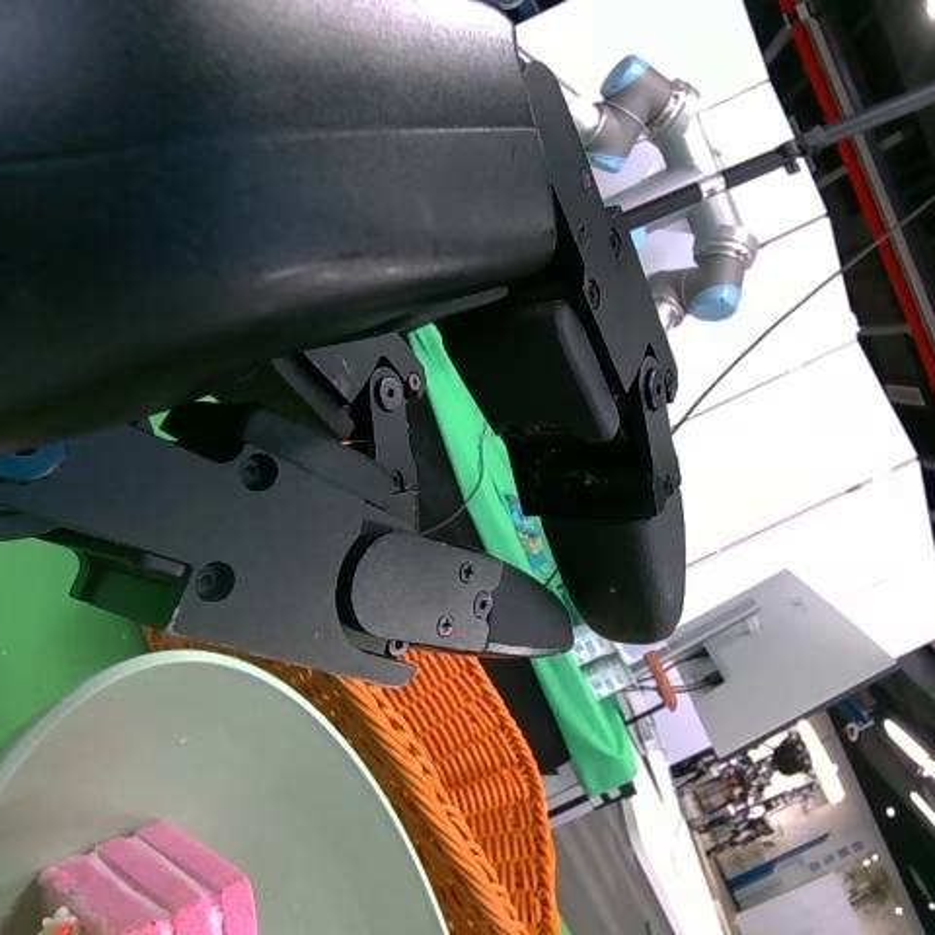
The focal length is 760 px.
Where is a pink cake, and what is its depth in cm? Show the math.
Position in the image: (156, 881)
Edges: (39, 879), (248, 879)
Span in the image = 248 - 39 = 209 px
Physical span ~ 5.6 cm
Depth = focal length * physical span / span in the image = 760 * 5.6 / 209 = 20.4 cm
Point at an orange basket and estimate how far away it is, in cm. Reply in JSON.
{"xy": [447, 750], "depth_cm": 49.7}
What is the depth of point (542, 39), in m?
1.581
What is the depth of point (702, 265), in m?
1.599
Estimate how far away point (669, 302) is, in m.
1.639
